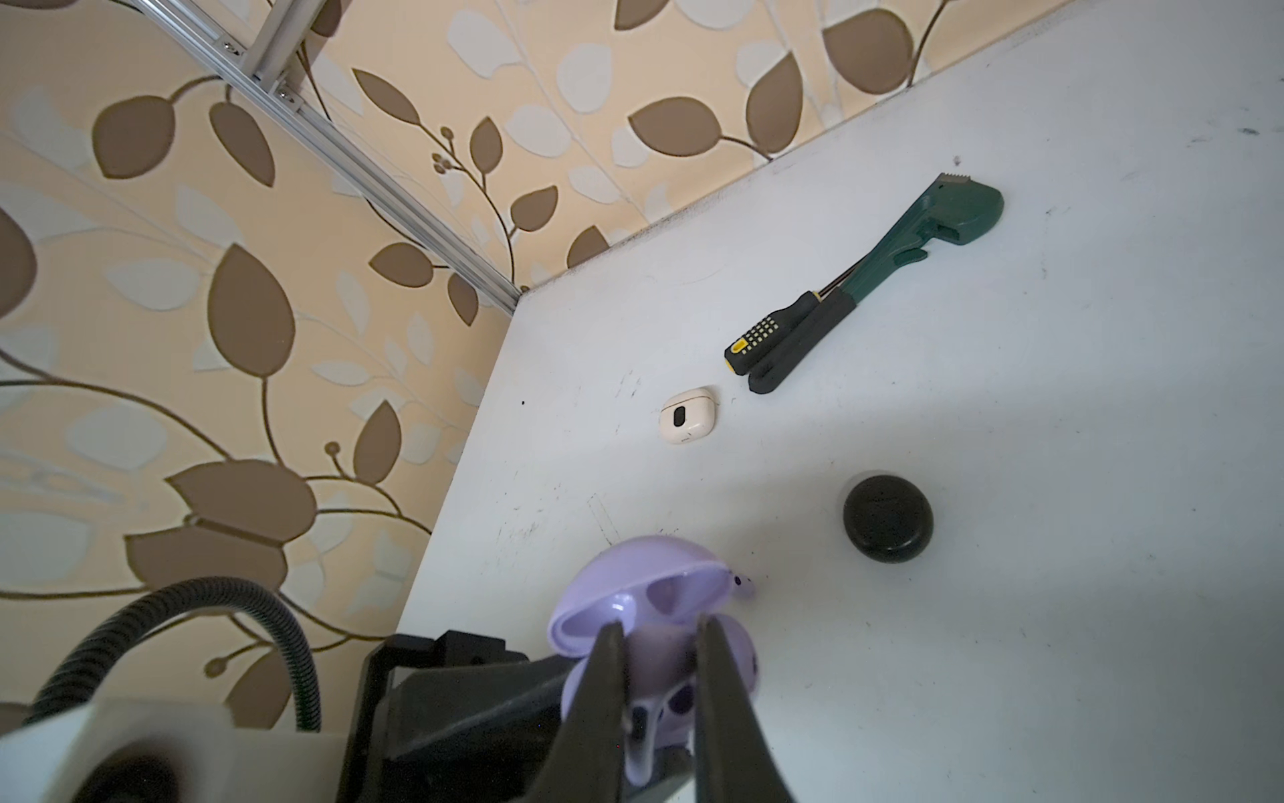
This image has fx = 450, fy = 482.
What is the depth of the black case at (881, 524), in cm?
25.6
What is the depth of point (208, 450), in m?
0.489
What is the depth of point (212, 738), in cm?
9.5
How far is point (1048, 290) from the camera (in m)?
0.294
